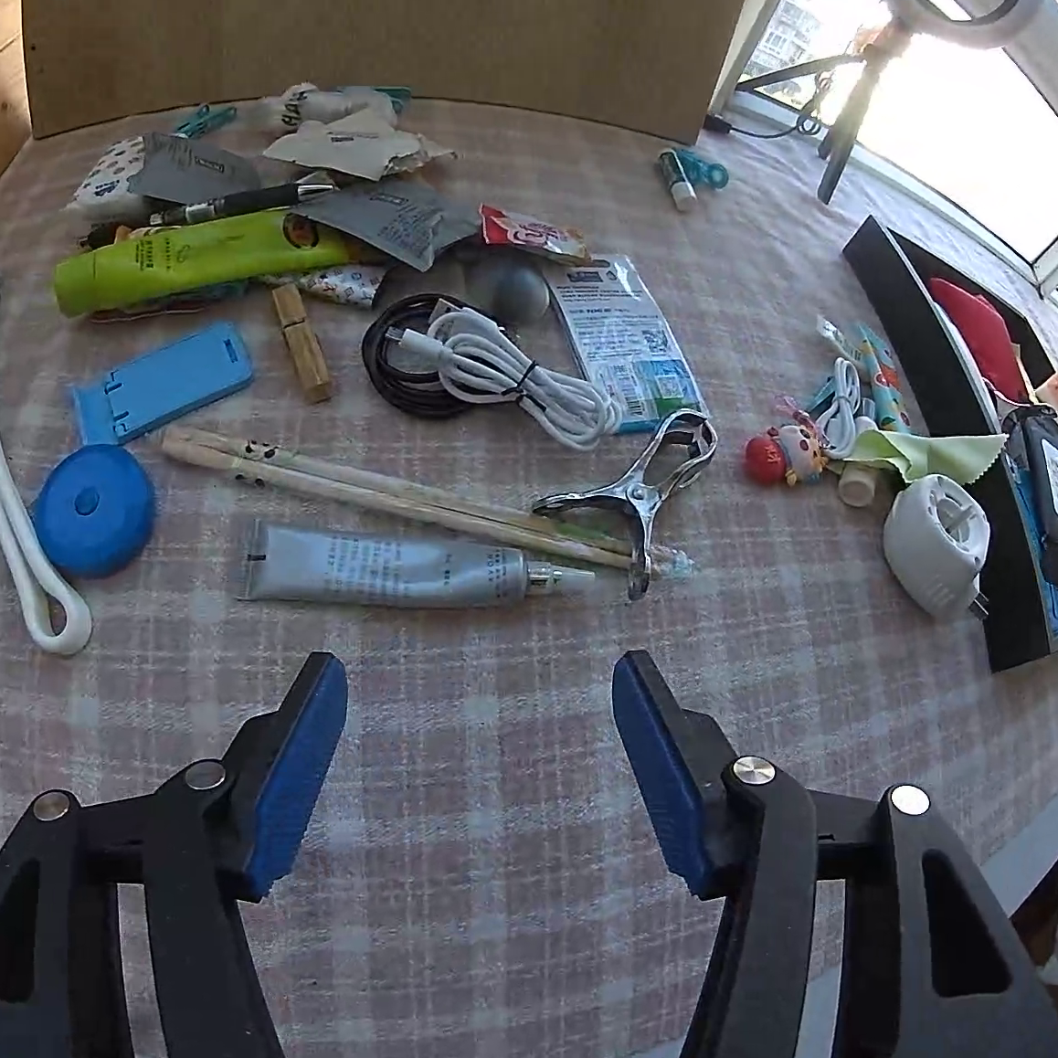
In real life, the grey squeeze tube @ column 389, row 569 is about 11 centimetres long.
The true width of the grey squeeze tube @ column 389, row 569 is 2 centimetres.
